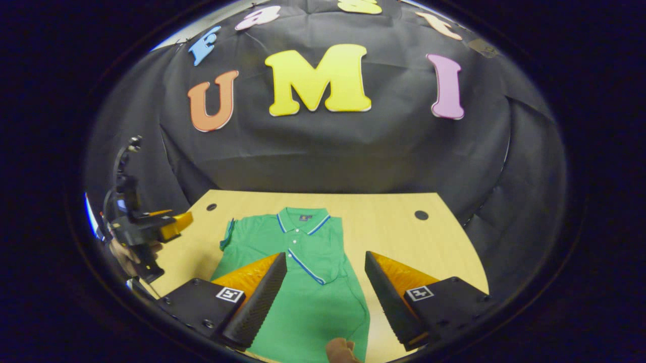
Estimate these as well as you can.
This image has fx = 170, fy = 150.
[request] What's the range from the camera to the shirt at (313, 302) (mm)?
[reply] 265
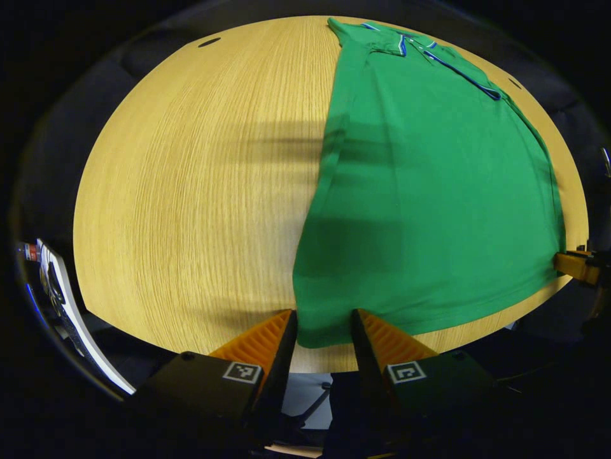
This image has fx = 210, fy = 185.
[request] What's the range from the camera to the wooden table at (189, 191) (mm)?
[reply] 141
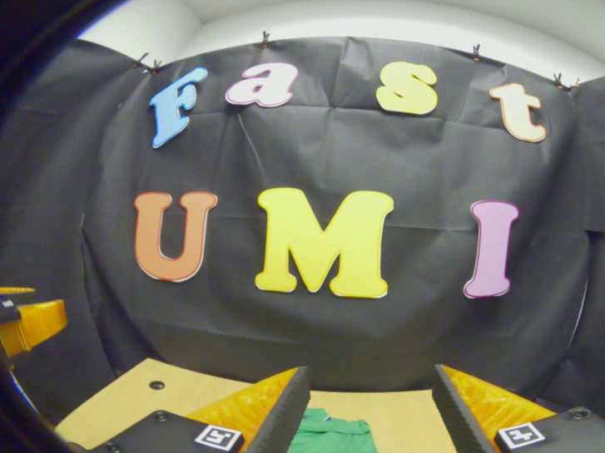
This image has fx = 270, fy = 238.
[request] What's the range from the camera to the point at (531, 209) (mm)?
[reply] 590
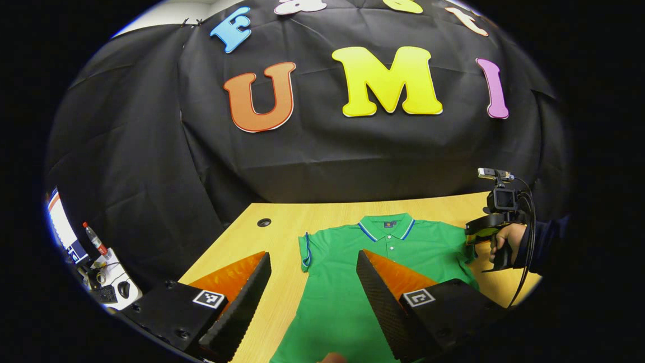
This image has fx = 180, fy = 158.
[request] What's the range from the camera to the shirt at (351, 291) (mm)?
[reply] 288
